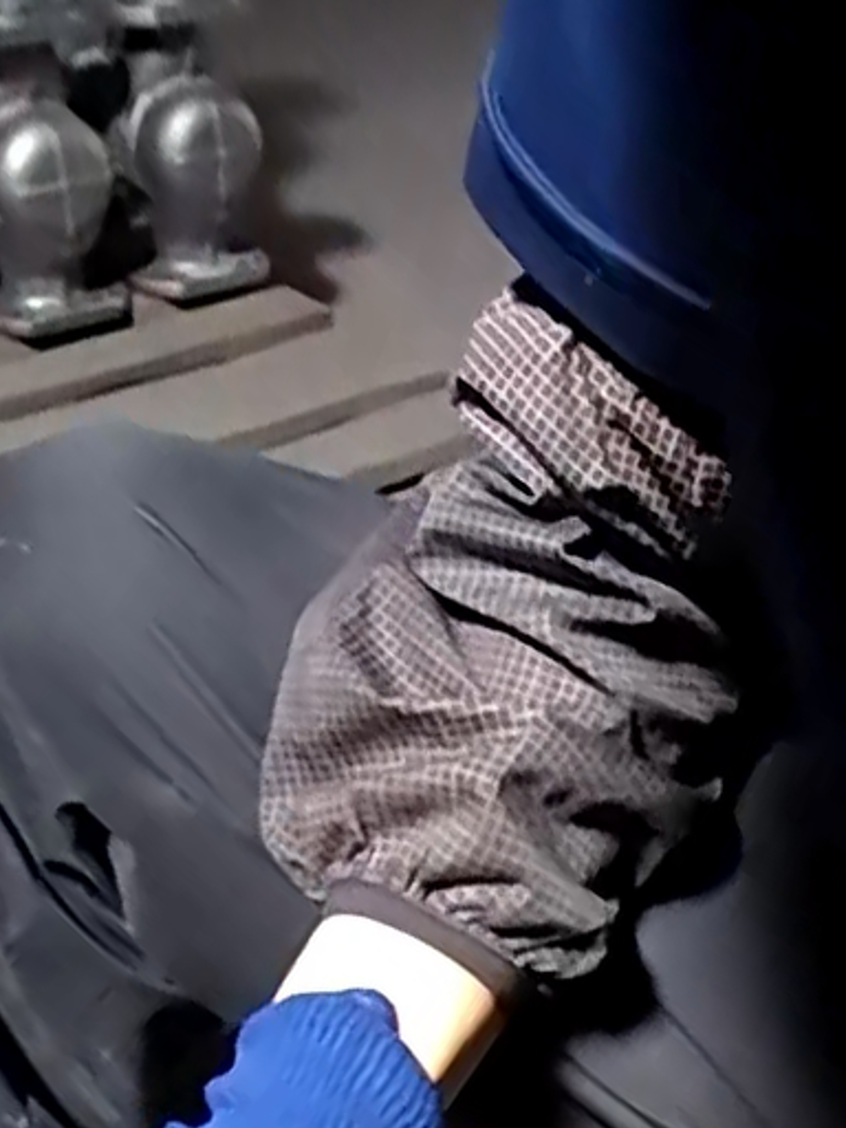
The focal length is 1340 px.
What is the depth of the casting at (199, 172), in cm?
128.6
